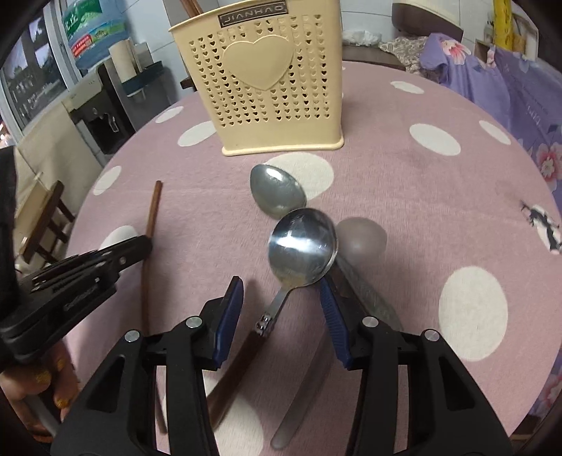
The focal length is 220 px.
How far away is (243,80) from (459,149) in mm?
250

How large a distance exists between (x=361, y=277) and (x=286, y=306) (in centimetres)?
5.0

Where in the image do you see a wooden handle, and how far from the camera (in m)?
(302,242), 0.120 m

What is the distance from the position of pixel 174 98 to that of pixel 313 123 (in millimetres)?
915

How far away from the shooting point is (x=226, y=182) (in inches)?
7.85

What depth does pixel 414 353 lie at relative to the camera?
6.1 centimetres

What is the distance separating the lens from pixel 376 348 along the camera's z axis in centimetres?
6.1

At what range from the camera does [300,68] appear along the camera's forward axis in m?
0.138

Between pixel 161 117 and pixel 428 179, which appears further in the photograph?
pixel 161 117

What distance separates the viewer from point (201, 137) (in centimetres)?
26.9

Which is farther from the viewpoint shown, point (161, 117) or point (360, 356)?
point (161, 117)

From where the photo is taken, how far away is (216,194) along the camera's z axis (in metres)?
0.192

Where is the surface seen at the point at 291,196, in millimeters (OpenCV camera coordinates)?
(7, -22, 159)

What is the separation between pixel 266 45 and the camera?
0.122 metres

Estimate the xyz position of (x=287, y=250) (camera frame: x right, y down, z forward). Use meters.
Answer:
(0.003, 0.014, 0.122)

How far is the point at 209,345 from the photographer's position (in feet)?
0.224

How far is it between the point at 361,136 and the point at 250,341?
0.219 m

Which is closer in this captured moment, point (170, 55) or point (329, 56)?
point (329, 56)
